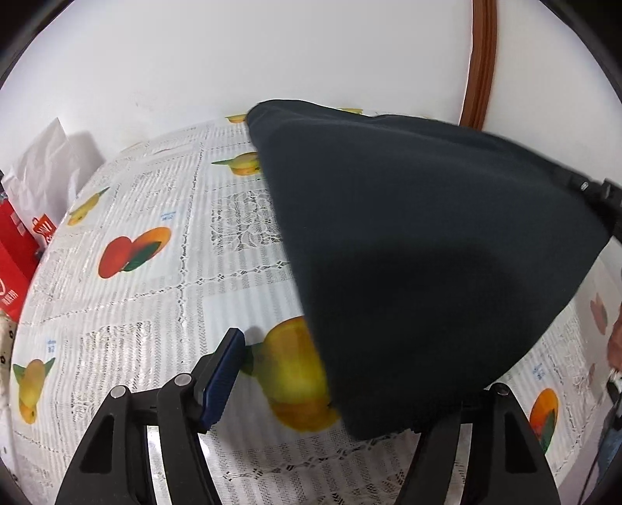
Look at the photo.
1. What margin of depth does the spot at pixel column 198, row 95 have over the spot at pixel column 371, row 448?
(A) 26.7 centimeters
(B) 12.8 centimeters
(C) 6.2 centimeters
(A)
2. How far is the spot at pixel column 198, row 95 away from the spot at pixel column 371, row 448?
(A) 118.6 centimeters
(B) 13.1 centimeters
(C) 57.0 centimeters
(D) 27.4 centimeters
(C)
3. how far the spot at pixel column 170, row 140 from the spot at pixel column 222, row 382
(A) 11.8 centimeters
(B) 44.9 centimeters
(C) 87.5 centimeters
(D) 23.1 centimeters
(B)
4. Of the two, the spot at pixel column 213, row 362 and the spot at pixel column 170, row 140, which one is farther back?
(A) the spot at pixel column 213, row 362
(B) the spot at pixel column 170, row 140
(B)
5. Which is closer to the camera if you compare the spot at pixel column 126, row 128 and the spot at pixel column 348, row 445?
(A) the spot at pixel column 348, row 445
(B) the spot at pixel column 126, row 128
(A)
